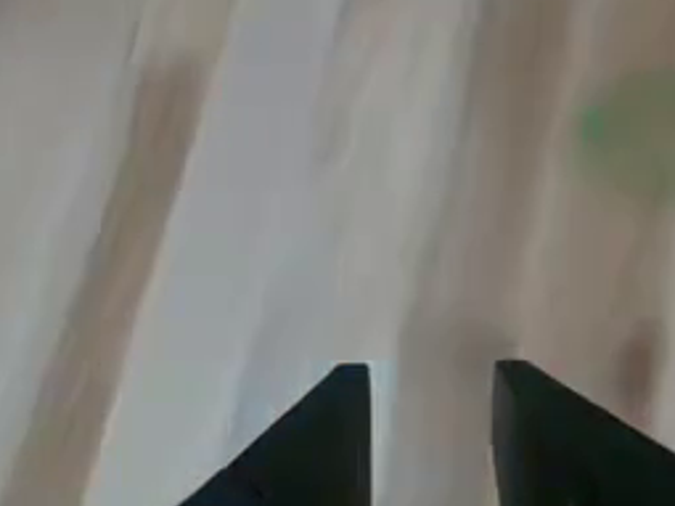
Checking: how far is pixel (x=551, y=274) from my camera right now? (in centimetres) 27.8 centimetres or so.
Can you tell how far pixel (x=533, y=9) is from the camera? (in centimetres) I'd say 31.2 centimetres.
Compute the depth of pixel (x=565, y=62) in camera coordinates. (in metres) 0.302 metres, roughly.
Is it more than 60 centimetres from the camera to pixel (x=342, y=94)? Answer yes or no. no
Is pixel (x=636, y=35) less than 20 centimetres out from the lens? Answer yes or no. no
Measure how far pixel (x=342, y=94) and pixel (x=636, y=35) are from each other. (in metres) Just about 0.107 metres.
